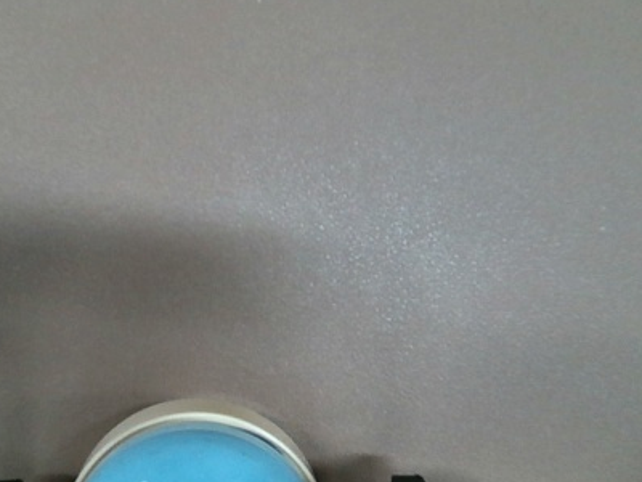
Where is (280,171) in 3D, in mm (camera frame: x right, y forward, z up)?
(-10, 152, 17)

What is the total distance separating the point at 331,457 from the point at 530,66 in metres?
0.109

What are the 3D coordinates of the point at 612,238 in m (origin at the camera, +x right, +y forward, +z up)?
(0.073, 0.165, 0.000)

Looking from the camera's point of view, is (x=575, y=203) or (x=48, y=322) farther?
(x=575, y=203)

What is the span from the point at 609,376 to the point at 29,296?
5.71 inches

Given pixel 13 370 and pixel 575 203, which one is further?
pixel 575 203

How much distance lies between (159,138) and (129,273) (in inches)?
1.31

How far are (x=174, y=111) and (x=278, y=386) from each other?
0.234ft

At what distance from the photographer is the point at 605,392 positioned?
16.4 centimetres

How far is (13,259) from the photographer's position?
141mm

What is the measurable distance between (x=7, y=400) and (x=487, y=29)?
0.149 metres

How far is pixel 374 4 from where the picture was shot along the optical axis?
157mm

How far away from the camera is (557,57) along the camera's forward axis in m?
0.164

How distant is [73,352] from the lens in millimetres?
143

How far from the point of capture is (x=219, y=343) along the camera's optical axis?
14.8 centimetres

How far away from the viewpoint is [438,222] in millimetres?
158

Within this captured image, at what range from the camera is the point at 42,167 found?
143 millimetres

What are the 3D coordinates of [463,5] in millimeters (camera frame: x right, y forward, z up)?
(35, 160, 58)

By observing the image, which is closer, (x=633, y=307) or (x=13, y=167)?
(x=13, y=167)

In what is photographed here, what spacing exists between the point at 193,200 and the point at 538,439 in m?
0.105

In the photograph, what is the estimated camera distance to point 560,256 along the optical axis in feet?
0.534
